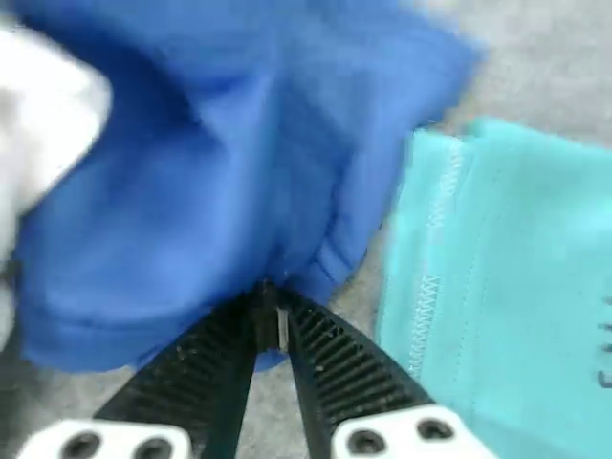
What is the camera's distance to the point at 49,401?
0.446 ft

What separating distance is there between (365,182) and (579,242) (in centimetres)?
7.4

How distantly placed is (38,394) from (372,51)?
152 mm

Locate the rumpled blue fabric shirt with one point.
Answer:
(191,153)

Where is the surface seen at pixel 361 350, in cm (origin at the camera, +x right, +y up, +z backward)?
(1.5, -2.8, -9.6)

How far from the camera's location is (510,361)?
142 millimetres

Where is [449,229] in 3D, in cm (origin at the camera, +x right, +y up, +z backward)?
(5.1, -0.2, -14.3)

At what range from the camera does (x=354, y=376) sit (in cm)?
8.9

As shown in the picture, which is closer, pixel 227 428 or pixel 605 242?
pixel 227 428

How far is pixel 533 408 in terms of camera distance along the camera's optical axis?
0.141m

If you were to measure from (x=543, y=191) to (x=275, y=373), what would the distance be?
0.106 meters

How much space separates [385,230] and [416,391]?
2.58 inches

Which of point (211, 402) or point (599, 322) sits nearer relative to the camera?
point (211, 402)

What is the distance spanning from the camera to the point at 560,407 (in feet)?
0.465

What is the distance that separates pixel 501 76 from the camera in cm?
14.6

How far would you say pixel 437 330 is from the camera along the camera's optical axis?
0.463ft

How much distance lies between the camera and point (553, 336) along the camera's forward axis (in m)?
0.143

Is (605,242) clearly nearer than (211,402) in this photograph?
No
